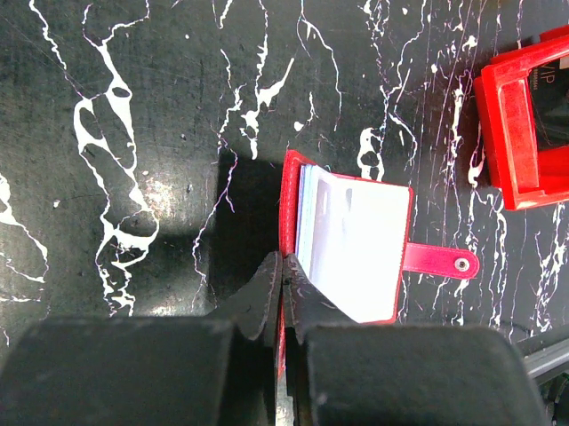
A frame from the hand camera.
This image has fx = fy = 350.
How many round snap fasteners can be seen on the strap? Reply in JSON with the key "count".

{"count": 1}

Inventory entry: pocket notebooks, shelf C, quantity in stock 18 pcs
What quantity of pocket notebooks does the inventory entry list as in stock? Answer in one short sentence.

The entry lists 18 pcs in stock.

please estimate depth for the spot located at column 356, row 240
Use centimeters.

~21.9 cm

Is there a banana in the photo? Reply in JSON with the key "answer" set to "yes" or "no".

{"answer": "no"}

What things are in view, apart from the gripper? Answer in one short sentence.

A red booklet-like item with white inside and a strap, and a red open container holding something black, are on a black surface with white marbling.

